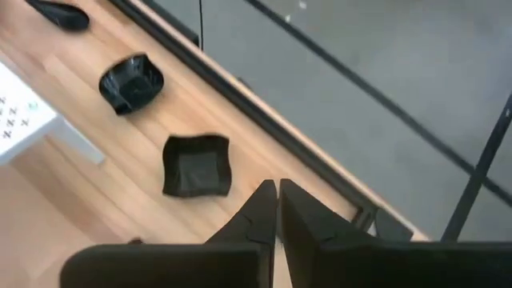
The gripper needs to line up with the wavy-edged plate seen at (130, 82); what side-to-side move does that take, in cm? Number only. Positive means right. -19.9
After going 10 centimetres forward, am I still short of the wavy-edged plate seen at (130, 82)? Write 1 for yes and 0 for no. 1
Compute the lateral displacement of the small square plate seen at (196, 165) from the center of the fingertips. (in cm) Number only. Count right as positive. -9.7
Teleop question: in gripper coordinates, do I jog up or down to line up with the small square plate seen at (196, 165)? down
